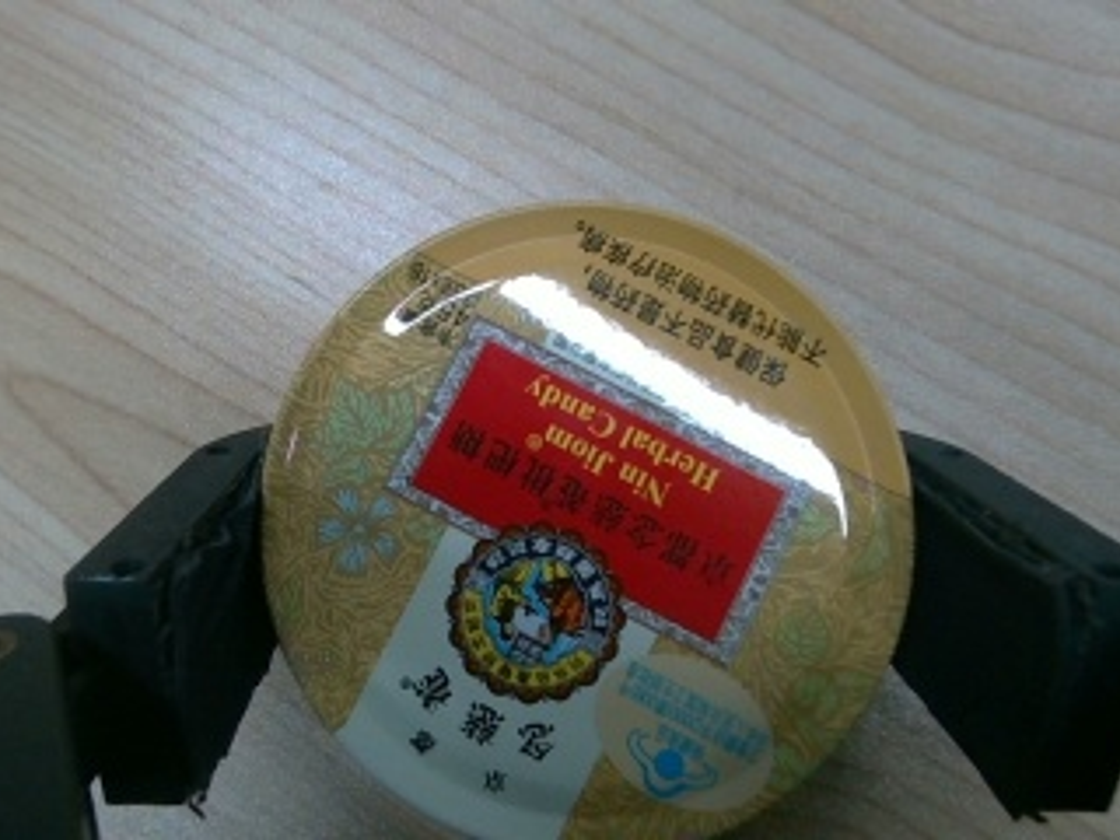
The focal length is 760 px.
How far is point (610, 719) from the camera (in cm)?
7.8
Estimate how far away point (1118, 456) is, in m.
0.106
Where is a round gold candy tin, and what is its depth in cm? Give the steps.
Location: (589, 516)
Opposite edges: (264, 519), (908, 519)
Span in pixels = 908 - 264 = 644 px
Real span ≈ 6.0 cm
Depth = focal length × real span / span in pixels = 760 × 6.0 / 644 = 7.1 cm
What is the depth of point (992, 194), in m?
0.111
